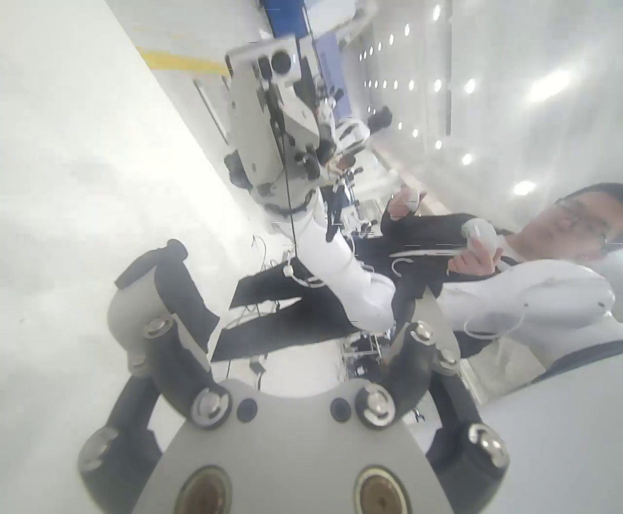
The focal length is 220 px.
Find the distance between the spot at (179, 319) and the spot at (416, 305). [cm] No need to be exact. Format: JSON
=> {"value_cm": 10}
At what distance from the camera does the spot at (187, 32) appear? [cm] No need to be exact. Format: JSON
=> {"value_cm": 199}
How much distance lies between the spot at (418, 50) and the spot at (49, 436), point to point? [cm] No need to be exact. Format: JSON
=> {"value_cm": 715}
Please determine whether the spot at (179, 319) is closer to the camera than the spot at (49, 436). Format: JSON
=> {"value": true}
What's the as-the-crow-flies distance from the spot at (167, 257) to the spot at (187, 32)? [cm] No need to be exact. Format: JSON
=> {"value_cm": 295}
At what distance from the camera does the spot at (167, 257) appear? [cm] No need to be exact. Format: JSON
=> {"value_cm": 10}
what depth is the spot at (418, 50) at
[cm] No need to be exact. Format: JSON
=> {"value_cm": 479}
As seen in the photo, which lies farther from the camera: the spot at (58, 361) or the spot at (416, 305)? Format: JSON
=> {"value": "spot at (58, 361)"}
